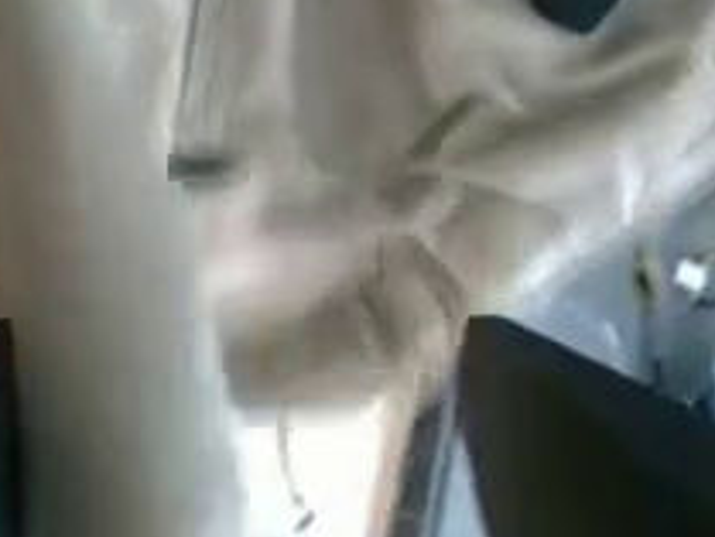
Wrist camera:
<question>Work out how far the surface at [655, 507] is from the camera's viewpoint. Round it.</question>
<answer>roughly 8 cm</answer>
<question>How much distance separates the camera from the surface at [114, 32]? Round it.</question>
<answer>roughly 10 cm</answer>
<question>How far off is the surface at [76, 53] from whoever took this picture? Round it.</question>
<answer>roughly 10 cm</answer>
<question>How far off is the surface at [501, 521] from whoever took this picture? Round it.</question>
<answer>roughly 10 cm</answer>
<question>In this image, is the surface at [138, 401] over 5 cm away from the camera? (Y/N)</question>
<answer>Y</answer>
